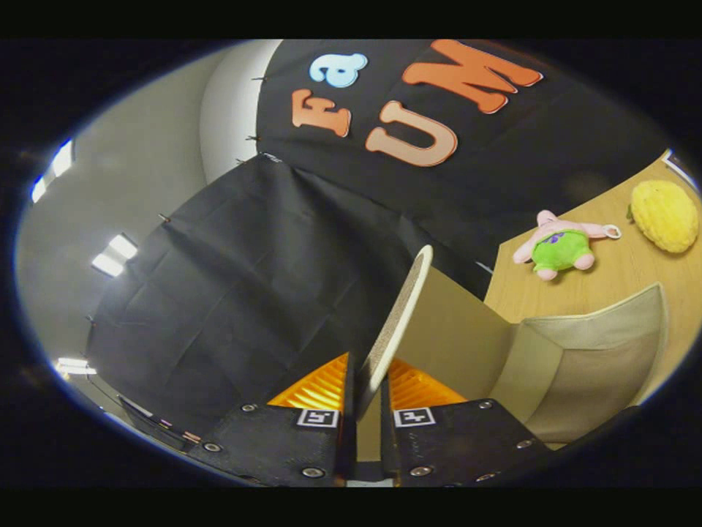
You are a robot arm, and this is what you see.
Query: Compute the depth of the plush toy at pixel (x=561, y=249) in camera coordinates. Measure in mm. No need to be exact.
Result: Close to 297mm.
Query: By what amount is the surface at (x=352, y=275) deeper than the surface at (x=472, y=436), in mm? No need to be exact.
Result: It's 786mm farther away.
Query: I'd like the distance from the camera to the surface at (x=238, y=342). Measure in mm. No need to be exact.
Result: The depth is 634mm.
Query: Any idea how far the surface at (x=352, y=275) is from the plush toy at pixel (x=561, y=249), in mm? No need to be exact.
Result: I'd say 653mm.
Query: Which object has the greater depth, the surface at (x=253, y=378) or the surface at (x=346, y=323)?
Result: The surface at (x=346, y=323), it's more distant.
